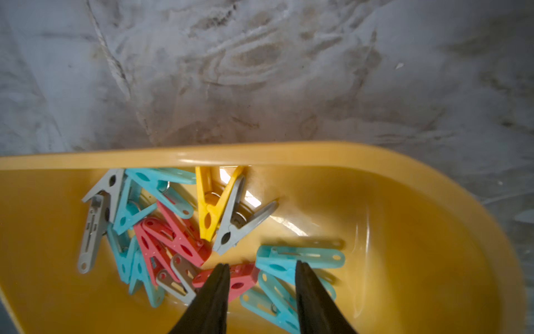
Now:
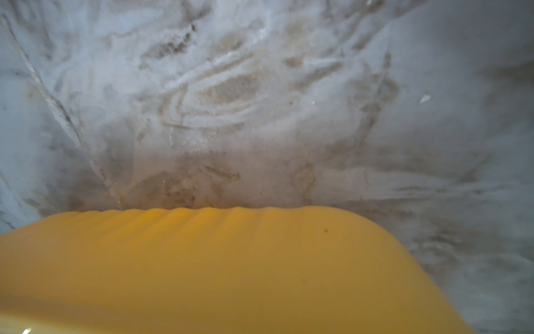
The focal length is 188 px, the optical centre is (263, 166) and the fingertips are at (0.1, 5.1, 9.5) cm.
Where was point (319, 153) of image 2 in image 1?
[321, 106]
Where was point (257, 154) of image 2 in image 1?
[274, 107]
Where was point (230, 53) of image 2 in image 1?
[260, 27]
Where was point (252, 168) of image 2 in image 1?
[269, 119]
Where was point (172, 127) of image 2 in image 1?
[208, 84]
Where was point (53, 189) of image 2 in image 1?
[99, 137]
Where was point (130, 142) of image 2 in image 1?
[173, 96]
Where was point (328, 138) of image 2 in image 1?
[329, 94]
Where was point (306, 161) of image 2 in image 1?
[311, 113]
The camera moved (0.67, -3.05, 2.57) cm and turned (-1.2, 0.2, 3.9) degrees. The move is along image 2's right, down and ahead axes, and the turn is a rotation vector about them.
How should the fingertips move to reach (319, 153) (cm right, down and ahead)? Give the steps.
Same point in image 1: (321, 106)
Lens distortion: small, but non-square pixels can throw off triangulation
Depth ≈ 8.0 cm
Right of the camera = (x - centre x) × depth / focal length = (319 - 263) × 8.0 / 188 = 2.4 cm
Down from the camera = (y - centre y) × depth / focal length = (153 - 166) × 8.0 / 188 = -0.6 cm
Offset = (right, down, depth) - fingertips = (2.4, -0.6, 8.0) - (0.1, 5.1, 9.5) = (2.3, -5.7, -1.5) cm
Would the fingertips close on that exact spot? no
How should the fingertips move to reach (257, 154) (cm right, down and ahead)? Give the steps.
Same point in image 1: (274, 107)
Lens distortion: small, but non-square pixels can throw off triangulation
Depth ≈ 8.7 cm
Right of the camera = (x - centre x) × depth / focal length = (257 - 263) × 8.7 / 188 = -0.3 cm
Down from the camera = (y - centre y) × depth / focal length = (154 - 166) × 8.7 / 188 = -0.6 cm
Offset = (right, down, depth) - fingertips = (-0.3, -0.6, 8.7) - (0.1, 5.1, 9.5) = (-0.4, -5.7, -0.8) cm
Would the fingertips close on that exact spot? no
